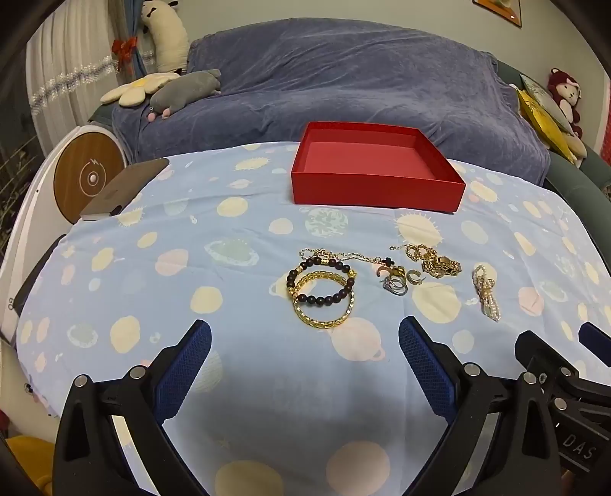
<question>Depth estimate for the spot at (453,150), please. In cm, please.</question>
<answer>Roughly 74.7 centimeters.</answer>
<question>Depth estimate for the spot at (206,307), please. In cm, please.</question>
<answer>Roughly 21.4 centimeters.</answer>
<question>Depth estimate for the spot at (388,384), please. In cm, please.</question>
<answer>Roughly 16.0 centimeters.</answer>
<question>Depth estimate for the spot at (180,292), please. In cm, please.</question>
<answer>Roughly 22.6 centimeters.</answer>
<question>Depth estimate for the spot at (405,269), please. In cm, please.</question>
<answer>Roughly 23.8 centimeters.</answer>
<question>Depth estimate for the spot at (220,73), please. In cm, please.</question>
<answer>Roughly 100.5 centimeters.</answer>
